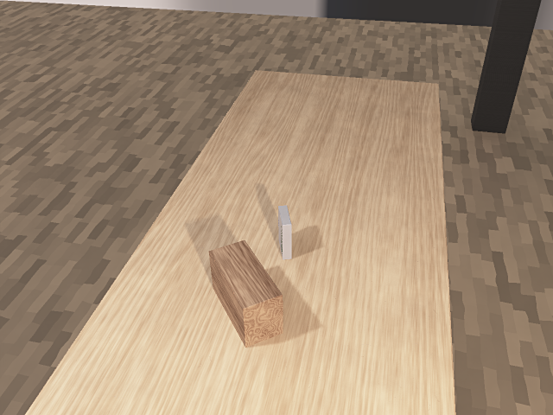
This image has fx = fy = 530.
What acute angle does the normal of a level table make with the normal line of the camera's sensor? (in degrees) 54°.
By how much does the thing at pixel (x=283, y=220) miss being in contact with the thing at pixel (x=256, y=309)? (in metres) 0.071 meters.
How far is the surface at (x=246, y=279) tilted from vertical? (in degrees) 90°.
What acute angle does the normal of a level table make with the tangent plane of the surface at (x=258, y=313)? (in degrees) 0°.
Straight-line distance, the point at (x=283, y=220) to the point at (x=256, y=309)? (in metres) 0.191 meters.
